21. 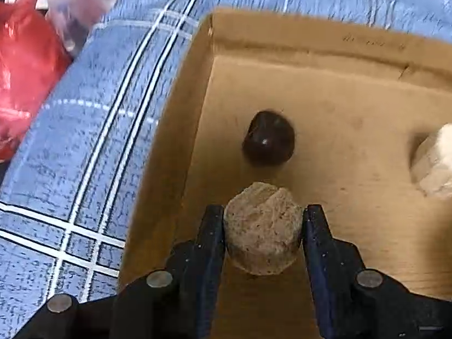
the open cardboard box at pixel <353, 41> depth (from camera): 7.7 inches
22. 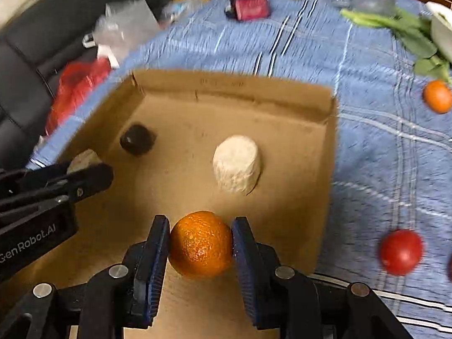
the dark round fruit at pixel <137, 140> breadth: 1.1 inches
